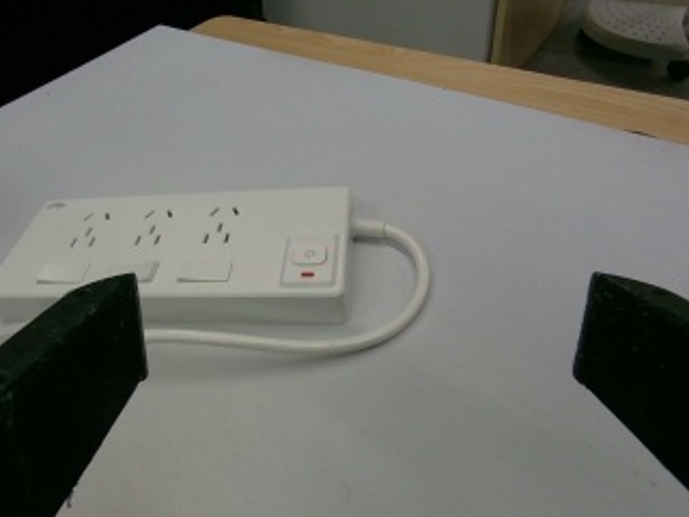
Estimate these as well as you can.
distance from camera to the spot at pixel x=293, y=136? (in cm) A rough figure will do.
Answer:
~38 cm
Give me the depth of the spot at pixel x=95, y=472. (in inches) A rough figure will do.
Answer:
~8 in
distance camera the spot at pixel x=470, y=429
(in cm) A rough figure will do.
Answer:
~21 cm
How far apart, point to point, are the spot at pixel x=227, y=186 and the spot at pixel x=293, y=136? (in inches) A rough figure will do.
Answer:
~3 in
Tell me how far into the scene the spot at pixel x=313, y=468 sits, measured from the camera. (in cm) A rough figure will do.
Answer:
~20 cm
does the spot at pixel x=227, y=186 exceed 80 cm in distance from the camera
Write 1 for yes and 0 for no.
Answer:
0
